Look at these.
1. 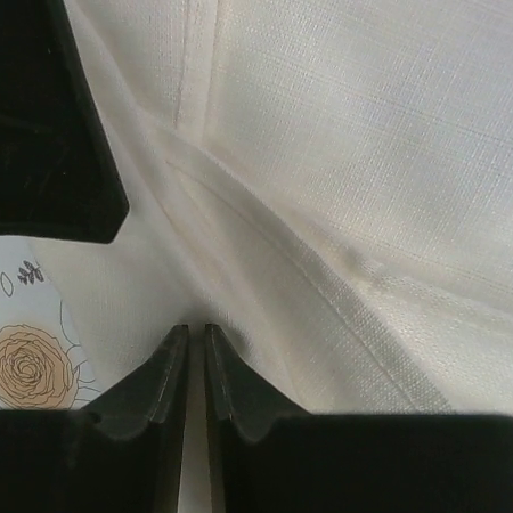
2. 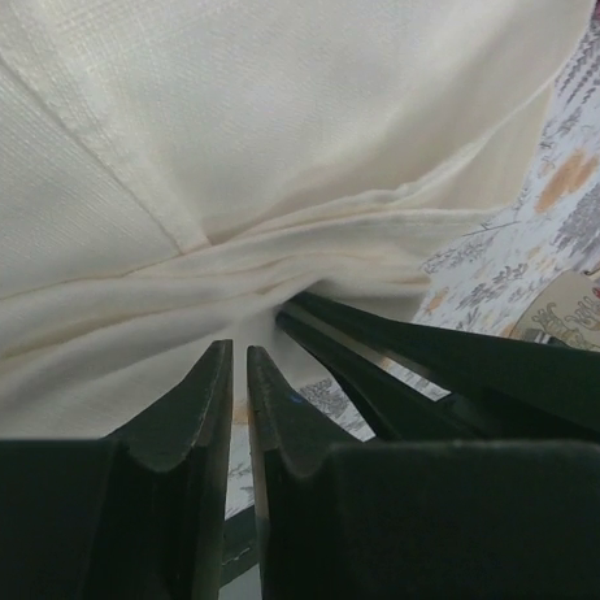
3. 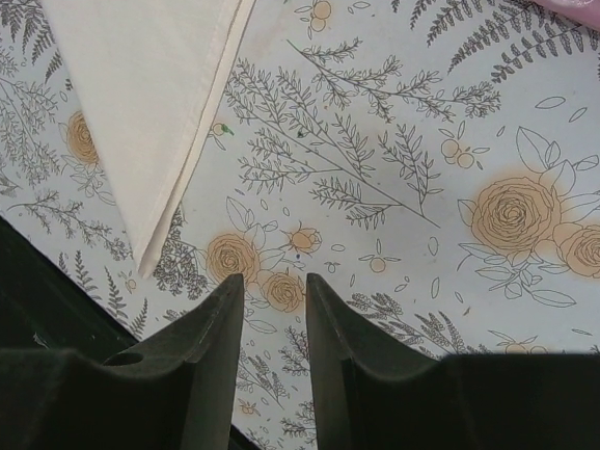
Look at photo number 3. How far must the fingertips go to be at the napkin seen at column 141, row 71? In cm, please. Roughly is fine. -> 20
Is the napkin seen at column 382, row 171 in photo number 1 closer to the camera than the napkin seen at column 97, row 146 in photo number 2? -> no
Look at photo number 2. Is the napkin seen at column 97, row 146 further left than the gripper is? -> yes
